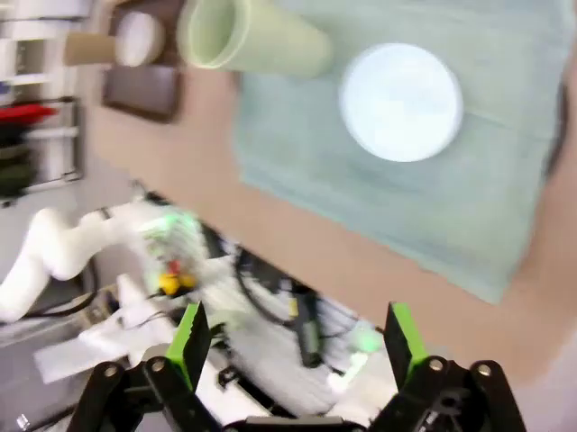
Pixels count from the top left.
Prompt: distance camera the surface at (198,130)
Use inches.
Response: 21.7 inches

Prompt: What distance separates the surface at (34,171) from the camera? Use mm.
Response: 2918 millimetres

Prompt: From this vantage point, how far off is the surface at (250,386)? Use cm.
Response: 88.7 centimetres

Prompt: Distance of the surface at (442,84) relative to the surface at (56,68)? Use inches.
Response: 162.0 inches

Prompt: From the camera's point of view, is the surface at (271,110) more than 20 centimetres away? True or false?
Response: True

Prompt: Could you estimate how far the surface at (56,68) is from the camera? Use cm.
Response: 274.4 centimetres

